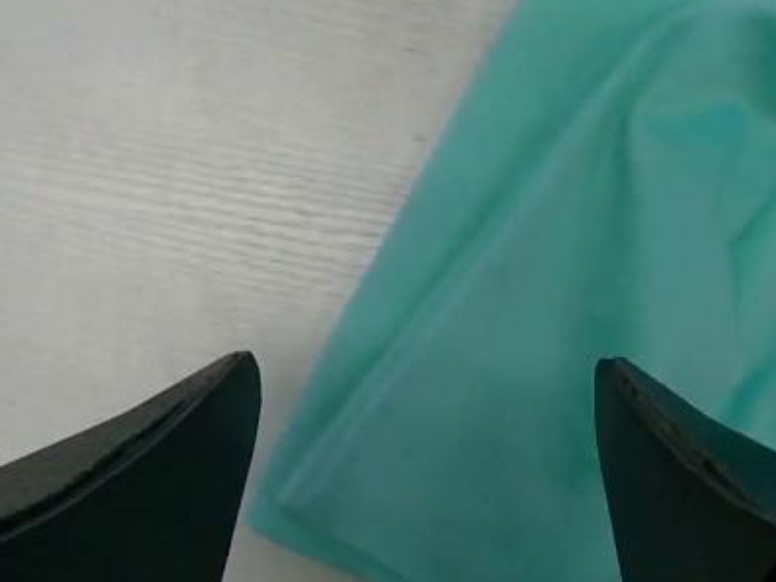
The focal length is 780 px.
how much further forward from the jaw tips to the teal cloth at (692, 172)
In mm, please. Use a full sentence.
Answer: Looking down the gripper's axis, the fingertips are behind the teal cloth by 89 mm.
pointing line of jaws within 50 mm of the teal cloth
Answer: No
